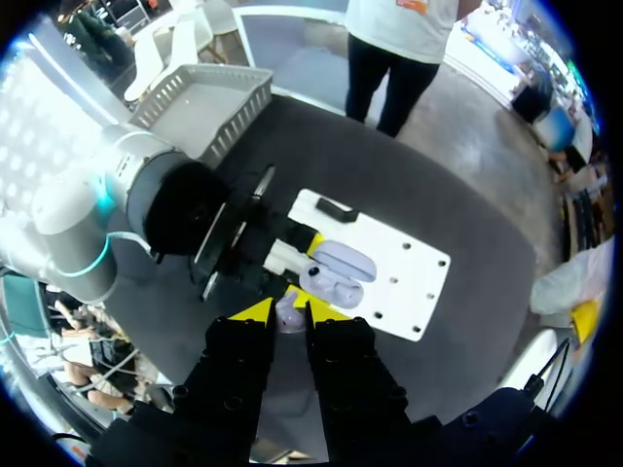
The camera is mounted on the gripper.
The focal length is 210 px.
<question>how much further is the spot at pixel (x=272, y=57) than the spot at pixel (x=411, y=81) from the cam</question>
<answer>That's about 703mm.</answer>
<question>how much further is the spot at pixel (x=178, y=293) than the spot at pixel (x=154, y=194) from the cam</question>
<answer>That's about 226mm.</answer>
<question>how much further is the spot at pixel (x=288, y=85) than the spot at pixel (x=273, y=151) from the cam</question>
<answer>That's about 918mm.</answer>
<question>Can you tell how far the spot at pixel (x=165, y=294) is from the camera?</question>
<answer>Approximately 319mm.</answer>
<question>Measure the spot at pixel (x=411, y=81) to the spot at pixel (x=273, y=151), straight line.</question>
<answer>Just about 633mm.</answer>
